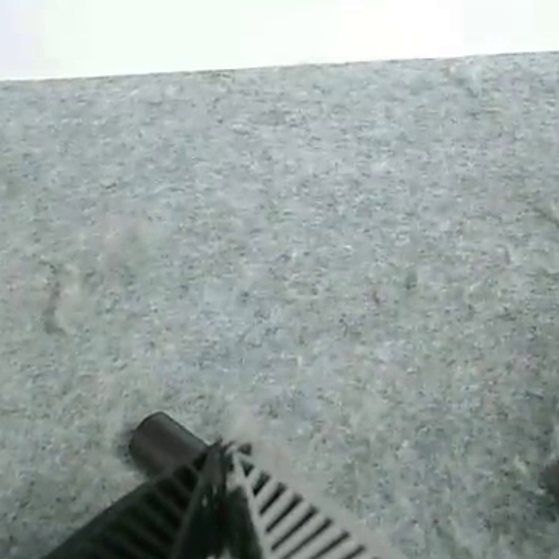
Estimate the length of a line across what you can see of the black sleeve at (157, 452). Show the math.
Physical span ≈ 1.9 cm
Endpoints: (141, 469), (183, 427)
Apparent span = sqrt((183 - 141)^2 + (469 - 427)^2) = 59 px
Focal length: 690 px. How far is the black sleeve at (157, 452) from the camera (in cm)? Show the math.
Depth = focal length * physical span / apparent span = 690 * 1.9 / 59 = 22.2 cm
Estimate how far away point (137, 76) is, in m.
0.413
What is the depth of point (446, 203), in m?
0.314
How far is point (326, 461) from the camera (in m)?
0.223
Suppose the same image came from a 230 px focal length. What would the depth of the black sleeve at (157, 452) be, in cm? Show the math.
Depth = focal length * physical span / apparent span = 230 * 1.9 / 59 = 7.4 cm
